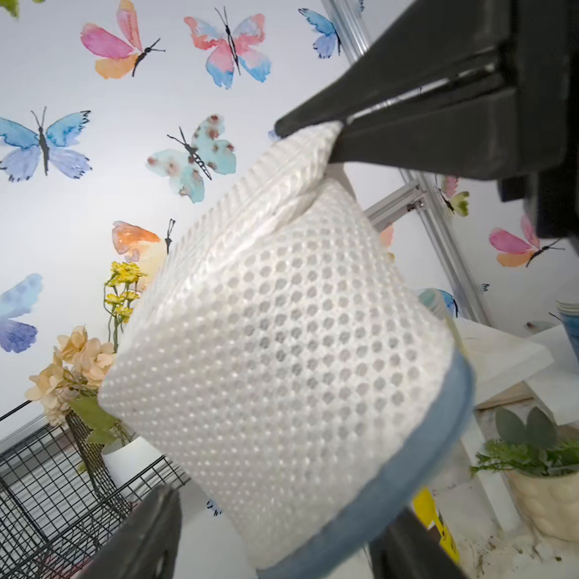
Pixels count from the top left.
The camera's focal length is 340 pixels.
Is the fingertip distance to the potted plant at pixel (x=564, y=485) shorter than 56 cm?
yes
